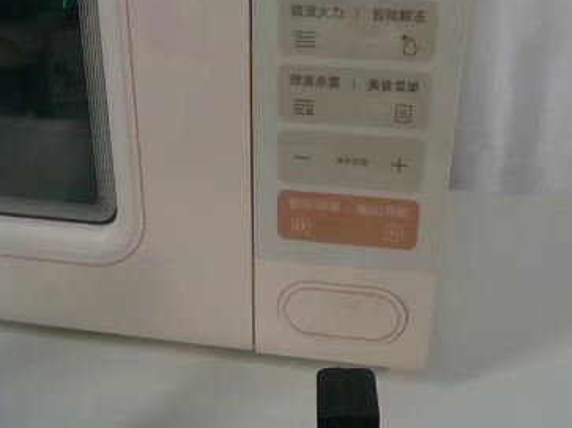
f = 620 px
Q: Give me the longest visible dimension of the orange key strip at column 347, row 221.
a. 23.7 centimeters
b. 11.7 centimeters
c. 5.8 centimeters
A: c
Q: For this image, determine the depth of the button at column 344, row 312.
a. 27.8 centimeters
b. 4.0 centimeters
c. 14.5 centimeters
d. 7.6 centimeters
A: a
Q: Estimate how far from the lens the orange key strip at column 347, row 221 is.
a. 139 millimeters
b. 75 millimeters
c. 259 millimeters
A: c
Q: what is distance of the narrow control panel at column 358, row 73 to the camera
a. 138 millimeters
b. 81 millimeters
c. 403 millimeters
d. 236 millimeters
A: d
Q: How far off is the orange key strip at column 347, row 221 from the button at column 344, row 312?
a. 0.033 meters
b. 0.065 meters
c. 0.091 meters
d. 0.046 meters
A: d
